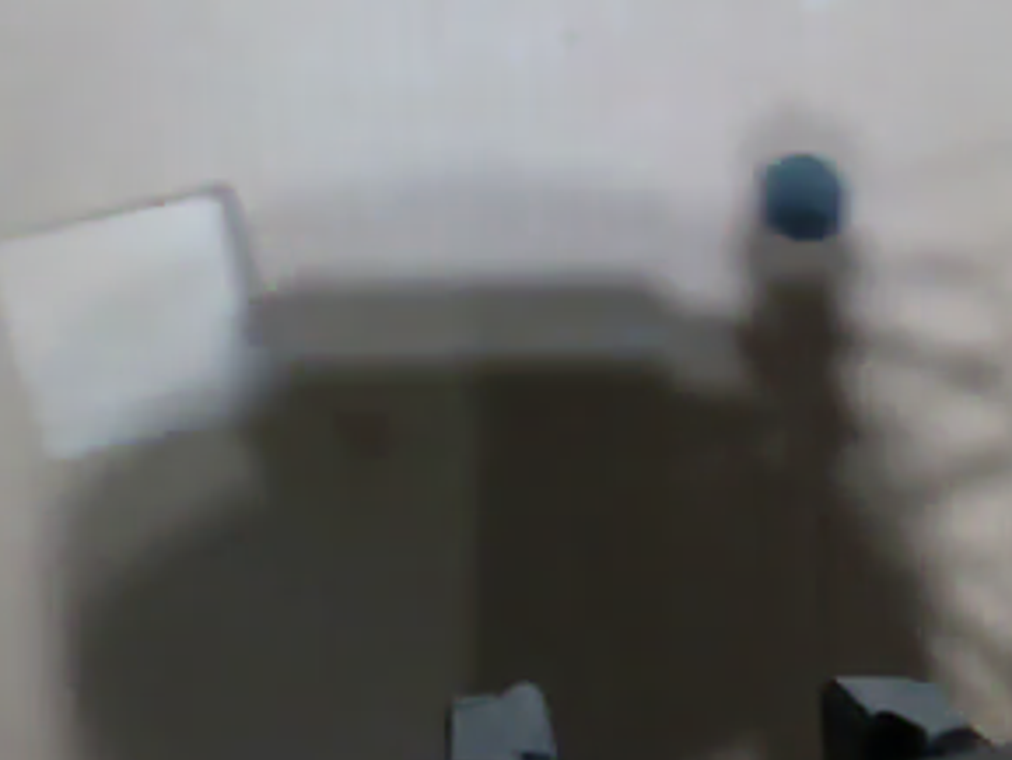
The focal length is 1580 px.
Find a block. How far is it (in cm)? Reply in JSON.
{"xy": [120, 320], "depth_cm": 33.6}
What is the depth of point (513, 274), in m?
0.388
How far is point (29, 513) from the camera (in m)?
0.394
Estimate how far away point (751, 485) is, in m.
0.400
